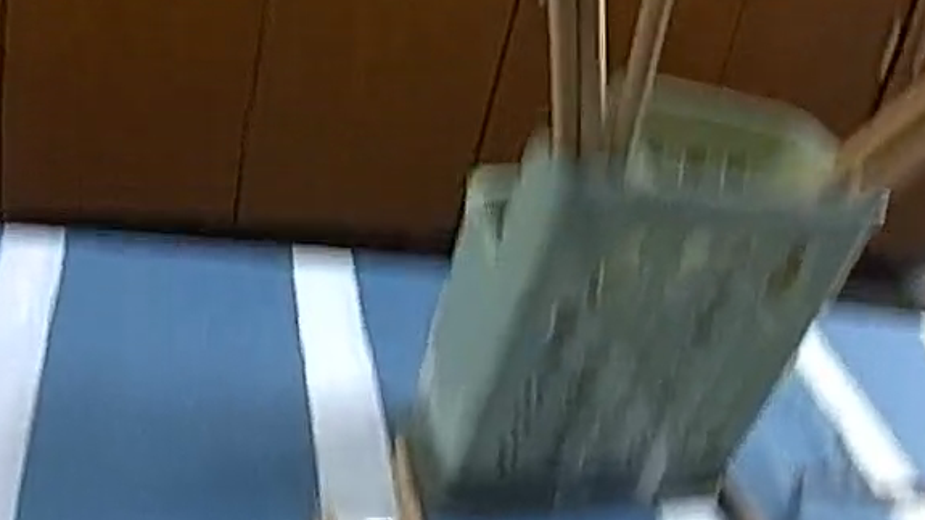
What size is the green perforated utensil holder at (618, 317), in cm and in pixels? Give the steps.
Real size: about 15.4 cm
Opposite edges: (598, 501), (703, 89)
Apparent size = sqrt((703 - 598)^2 + (501 - 89)^2) = 425 px
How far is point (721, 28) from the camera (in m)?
1.541
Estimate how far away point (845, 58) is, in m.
1.610
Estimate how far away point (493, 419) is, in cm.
31.9
